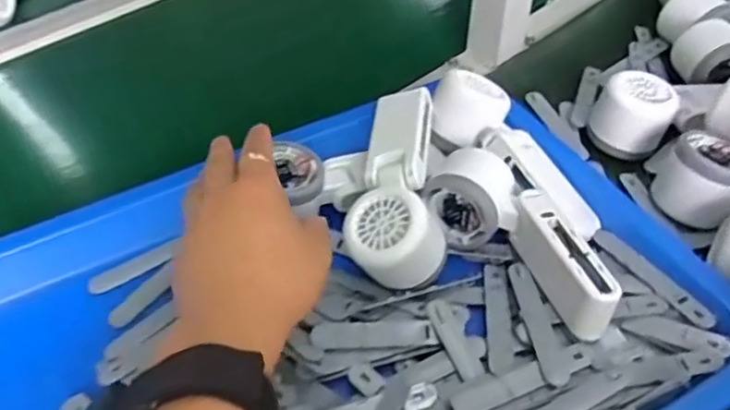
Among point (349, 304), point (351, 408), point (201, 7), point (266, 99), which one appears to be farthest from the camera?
point (266, 99)

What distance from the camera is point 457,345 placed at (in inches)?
16.03

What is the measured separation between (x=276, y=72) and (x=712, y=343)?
157.4cm

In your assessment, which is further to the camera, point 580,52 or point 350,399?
point 580,52

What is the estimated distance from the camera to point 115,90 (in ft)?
6.446

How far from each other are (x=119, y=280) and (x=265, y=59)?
1456mm

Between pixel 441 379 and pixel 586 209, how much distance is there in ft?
0.580

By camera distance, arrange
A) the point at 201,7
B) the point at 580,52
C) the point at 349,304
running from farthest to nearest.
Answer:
the point at 201,7, the point at 580,52, the point at 349,304

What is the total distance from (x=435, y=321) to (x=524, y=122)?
0.648 ft

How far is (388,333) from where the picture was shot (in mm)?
417

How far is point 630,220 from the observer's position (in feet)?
1.509

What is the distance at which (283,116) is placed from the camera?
1929 millimetres

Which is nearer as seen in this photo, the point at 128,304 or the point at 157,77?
the point at 128,304

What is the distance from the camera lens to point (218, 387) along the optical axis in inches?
9.67

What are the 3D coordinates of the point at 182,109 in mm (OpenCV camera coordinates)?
(-527, -276, 1893)

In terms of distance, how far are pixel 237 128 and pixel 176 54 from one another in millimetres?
287

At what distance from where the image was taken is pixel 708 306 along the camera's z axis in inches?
16.46

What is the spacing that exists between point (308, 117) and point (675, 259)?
1.562 m

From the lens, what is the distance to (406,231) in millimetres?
411

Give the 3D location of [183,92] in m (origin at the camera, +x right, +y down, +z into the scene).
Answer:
(-0.512, -0.317, 1.850)

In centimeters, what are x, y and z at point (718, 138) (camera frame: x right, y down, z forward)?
(26.5, -4.9, 49.1)

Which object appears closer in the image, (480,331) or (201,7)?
(480,331)

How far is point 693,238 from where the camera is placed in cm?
48.7
